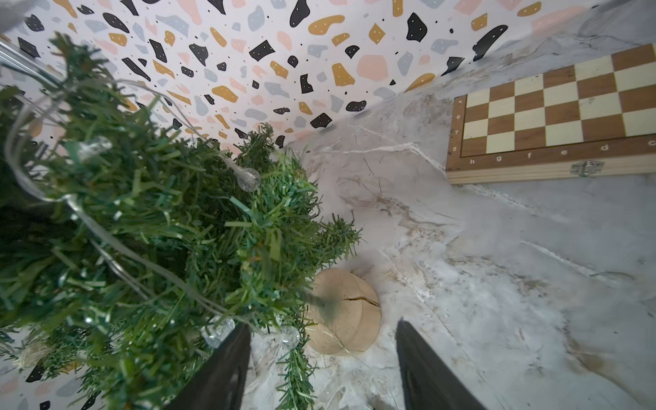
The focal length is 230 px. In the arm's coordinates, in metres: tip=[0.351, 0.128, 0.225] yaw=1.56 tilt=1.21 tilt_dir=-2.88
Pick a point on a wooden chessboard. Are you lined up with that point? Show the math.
Wooden chessboard: pixel (552, 120)
Where the gripper would land if lowered straight down: (447, 370)
Offset right in the image ≈ 0.174 m
Offset up in the image ≈ 0.198 m
Image right, in the arm's axes = (cos(yaw), sin(yaw)) = (cos(1.56), sin(1.56)) = (0.011, 1.000)
Image up, in the arm's axes = (-sin(yaw), cos(yaw)) = (-1.000, 0.011)
Move = offset right × image right + offset up × image up = 0.174 × (0.011, 1.000) + 0.198 × (-1.000, 0.011) = (-0.196, 0.176) m
New position = tip + move = (0.351, 0.128) + (-0.196, 0.176) = (0.155, 0.304) m
Length of the move = √((-0.196)² + 0.176²) = 0.263 m
Lined up (within 0.02 m)? 0.263 ≥ 0.02, so no
